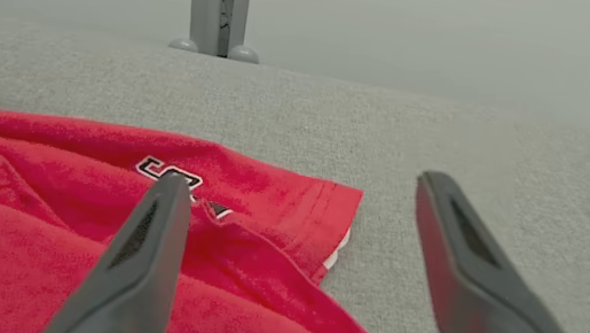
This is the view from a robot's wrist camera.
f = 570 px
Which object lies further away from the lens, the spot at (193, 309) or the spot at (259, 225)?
the spot at (259, 225)
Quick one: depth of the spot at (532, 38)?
roughly 653 mm
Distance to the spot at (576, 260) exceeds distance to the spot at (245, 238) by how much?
roughly 90 mm
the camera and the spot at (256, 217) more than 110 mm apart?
yes
